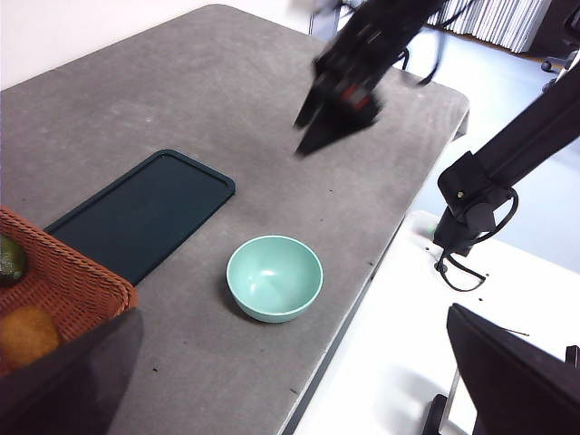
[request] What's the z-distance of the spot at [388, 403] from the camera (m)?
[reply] Roughly 0.476 m.
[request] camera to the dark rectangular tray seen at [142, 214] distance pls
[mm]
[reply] Around 618 mm.
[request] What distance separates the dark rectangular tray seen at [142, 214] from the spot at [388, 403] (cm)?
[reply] It's about 42.6 cm.
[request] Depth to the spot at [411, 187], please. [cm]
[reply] About 74.0 cm.
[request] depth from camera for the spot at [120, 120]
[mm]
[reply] Close to 770 mm.
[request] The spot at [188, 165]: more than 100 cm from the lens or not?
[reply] No
